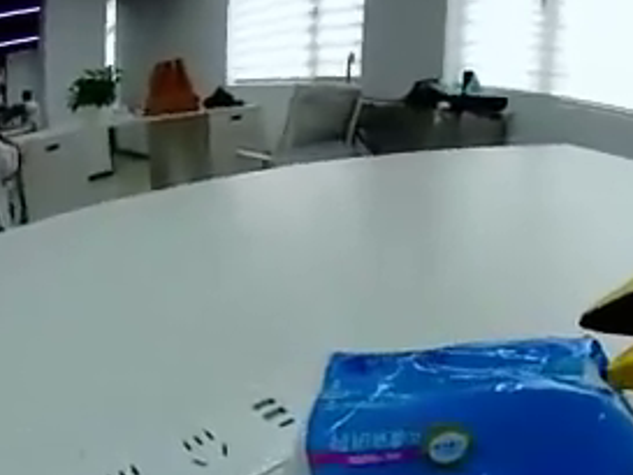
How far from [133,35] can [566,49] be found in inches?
227.63

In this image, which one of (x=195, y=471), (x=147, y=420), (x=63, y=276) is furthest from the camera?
(x=63, y=276)

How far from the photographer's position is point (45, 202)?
9.174ft

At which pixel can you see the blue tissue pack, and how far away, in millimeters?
[469, 455], 148 millimeters

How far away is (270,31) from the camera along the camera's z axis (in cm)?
384.6

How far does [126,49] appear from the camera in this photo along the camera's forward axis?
6226 millimetres

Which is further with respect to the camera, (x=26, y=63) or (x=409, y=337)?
(x=26, y=63)

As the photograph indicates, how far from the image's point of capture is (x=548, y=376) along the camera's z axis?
0.160 m

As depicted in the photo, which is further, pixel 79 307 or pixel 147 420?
pixel 79 307

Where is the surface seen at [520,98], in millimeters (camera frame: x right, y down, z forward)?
(933, -692, 2130)

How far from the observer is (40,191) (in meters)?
2.765

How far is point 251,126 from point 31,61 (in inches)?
157.26

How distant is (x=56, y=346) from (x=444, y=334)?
0.913ft

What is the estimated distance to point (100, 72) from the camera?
11.348 ft

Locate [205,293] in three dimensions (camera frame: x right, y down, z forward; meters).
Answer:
(-0.091, 0.043, 0.392)

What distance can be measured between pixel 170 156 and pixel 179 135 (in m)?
0.177

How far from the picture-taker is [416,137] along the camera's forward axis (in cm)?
225.1

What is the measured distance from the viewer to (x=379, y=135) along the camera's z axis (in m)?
2.498
